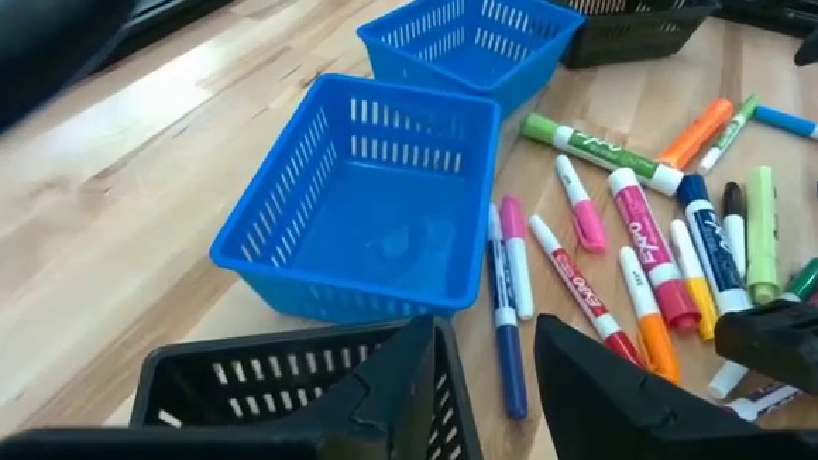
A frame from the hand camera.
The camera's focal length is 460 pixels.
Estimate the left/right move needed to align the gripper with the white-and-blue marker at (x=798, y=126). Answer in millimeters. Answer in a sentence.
With respect to the gripper tips, the lateral displacement of the white-and-blue marker at (x=798, y=126) is 287 millimetres right.
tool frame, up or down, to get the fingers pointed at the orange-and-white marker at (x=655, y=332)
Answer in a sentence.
To aim directly at the orange-and-white marker at (x=655, y=332), the end effector must shift, in its own frame, down.
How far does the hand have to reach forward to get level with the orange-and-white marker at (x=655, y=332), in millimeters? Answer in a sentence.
Measured along the approach axis, the fingertips are short of the orange-and-white marker at (x=655, y=332) by 118 millimetres.
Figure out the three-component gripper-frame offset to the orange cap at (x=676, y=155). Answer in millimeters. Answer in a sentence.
In gripper coordinates, the offset from the fingertips to the orange cap at (x=676, y=155) is 158 millimetres right, 12 millimetres up and 243 millimetres forward.
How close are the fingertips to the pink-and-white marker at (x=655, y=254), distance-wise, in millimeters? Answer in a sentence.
The pink-and-white marker at (x=655, y=254) sits 204 millimetres from the gripper's fingertips.
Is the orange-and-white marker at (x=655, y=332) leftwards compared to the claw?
No
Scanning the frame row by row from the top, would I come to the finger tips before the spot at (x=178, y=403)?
Yes.
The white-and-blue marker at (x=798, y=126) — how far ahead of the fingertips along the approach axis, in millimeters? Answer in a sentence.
To be level with the white-and-blue marker at (x=798, y=126), the gripper must still advance 301 millimetres.
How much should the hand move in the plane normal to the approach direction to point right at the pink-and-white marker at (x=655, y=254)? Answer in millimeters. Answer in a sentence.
The alignment correction needed for the pink-and-white marker at (x=655, y=254) in gripper coordinates is 116 millimetres right and 37 millimetres down.
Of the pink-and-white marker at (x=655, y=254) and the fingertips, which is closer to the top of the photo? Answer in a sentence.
The pink-and-white marker at (x=655, y=254) is nearer the top of the photo than the fingertips.
